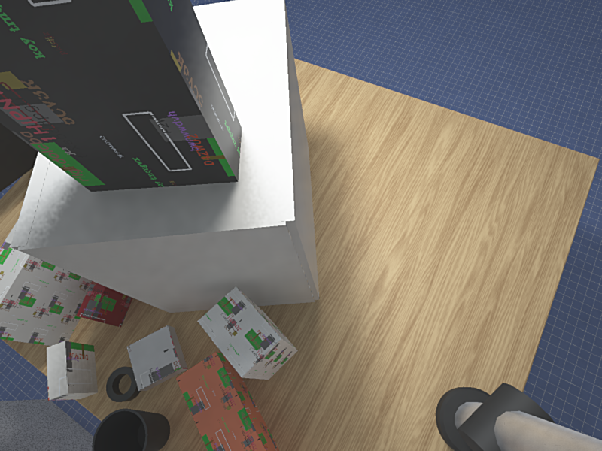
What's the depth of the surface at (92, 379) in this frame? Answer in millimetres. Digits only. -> 604
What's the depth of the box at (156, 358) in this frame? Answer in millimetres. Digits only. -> 591
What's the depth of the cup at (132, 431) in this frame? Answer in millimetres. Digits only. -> 559
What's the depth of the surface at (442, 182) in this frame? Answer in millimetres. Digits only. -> 690
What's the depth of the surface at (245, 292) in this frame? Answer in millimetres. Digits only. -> 539
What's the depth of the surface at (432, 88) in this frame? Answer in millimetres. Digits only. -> 1549
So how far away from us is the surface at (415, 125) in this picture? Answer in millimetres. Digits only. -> 749
